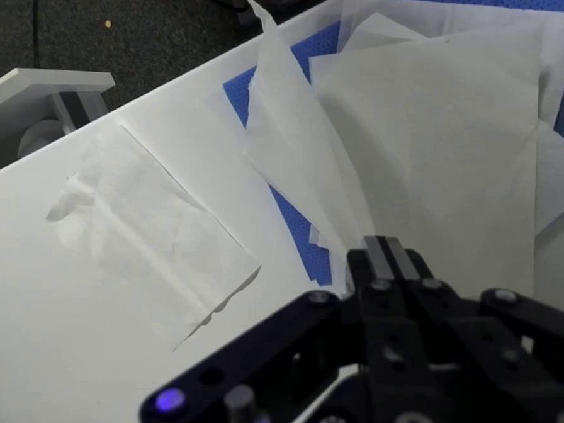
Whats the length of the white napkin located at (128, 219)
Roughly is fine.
roughly 19 cm
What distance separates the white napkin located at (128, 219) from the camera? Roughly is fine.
roughly 43 cm
